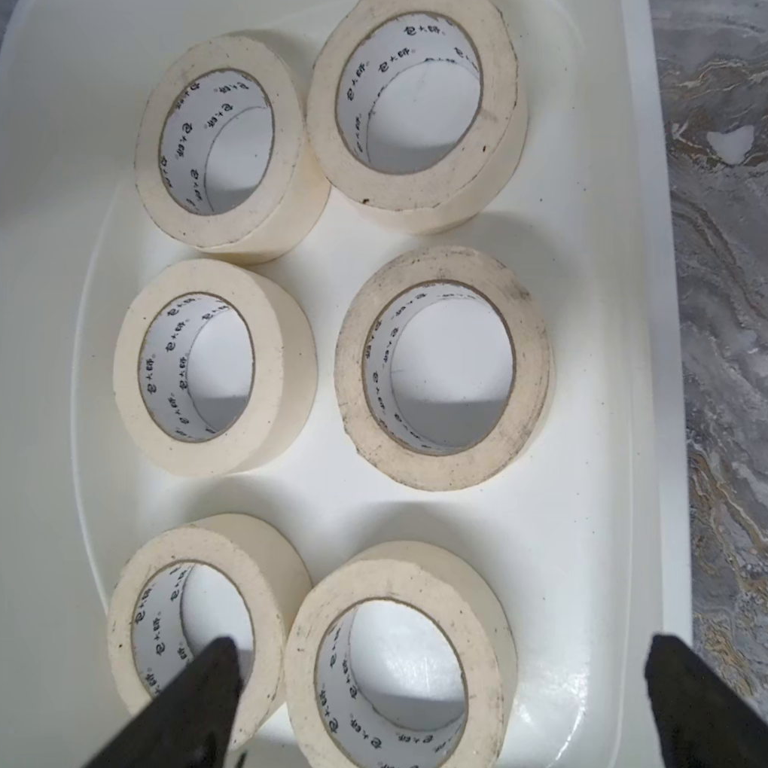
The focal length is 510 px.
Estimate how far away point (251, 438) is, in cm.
27.6
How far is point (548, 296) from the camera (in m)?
0.274
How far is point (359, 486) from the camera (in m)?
0.294
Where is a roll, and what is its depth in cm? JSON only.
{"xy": [213, 121], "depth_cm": 33.4}
